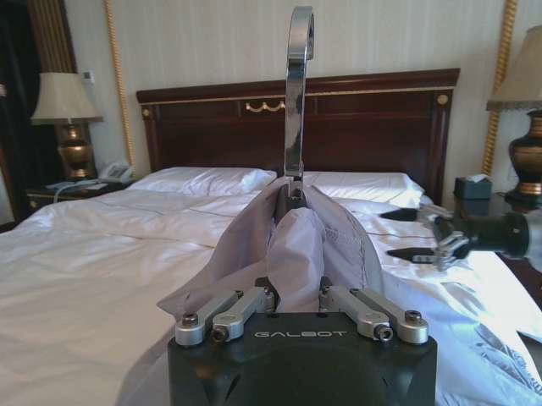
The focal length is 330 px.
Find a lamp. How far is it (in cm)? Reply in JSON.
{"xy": [64, 105], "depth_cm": 219.1}
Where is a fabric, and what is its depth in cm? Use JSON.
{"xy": [187, 181], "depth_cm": 193.1}
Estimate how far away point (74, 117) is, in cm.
220.8
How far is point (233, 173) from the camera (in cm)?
199.2
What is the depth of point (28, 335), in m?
0.702
